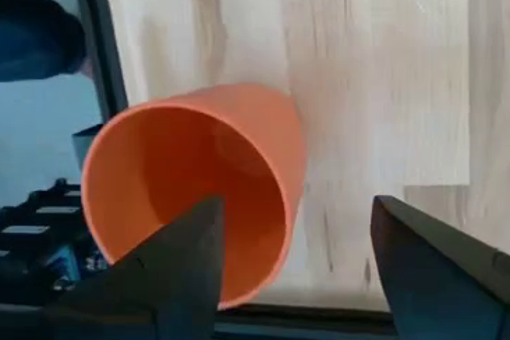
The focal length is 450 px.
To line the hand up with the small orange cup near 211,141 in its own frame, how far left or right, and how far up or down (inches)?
1.5 left; 1.2 down

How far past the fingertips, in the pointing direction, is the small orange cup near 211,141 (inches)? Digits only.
5.4

